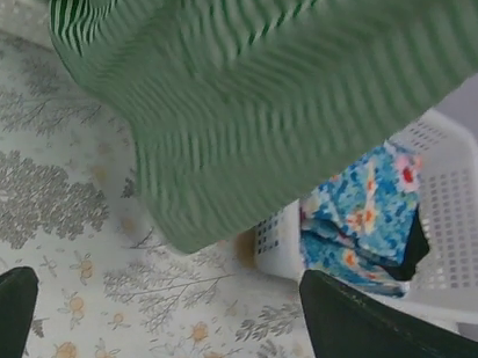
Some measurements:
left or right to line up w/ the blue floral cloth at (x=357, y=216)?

Right

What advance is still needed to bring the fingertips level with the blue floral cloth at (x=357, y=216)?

10.5in

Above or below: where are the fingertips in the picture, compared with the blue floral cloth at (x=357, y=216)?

Below

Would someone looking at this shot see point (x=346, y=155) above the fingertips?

Yes

